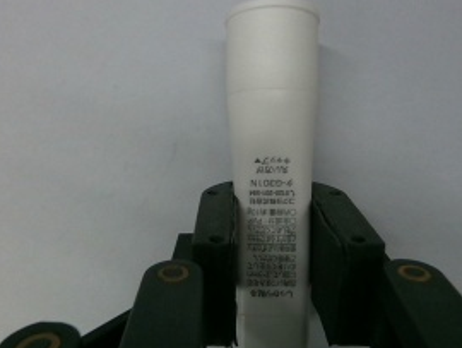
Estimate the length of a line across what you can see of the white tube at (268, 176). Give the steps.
Actual span ≈ 1.6 cm
Opposite edges: (233, 176), (310, 176)
Apparent span = 310 - 233 = 77 px
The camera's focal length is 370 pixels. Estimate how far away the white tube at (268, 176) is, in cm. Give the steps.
Depth = focal length × actual span / apparent span = 370 × 1.6 / 77 = 7.7 cm
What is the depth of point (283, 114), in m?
0.075
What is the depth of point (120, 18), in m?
0.118
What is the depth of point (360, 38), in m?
0.108
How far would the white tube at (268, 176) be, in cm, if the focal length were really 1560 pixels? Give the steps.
Depth = focal length × actual span / apparent span = 1560 × 1.6 / 77 = 32.4 cm
